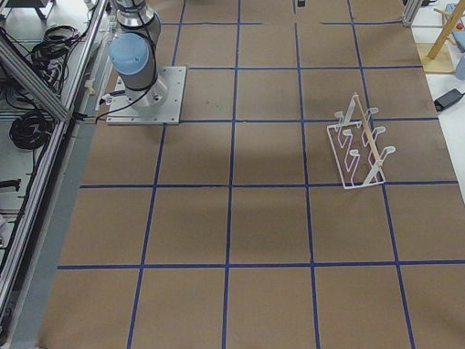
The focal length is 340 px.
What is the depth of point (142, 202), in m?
1.037
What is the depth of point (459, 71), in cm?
132.7
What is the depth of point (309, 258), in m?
0.954
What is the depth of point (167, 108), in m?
1.196
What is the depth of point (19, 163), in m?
1.845
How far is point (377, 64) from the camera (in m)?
1.302
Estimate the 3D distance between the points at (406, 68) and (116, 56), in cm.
103.6
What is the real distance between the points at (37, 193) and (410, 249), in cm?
179.0
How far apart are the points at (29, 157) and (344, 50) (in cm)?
175.8
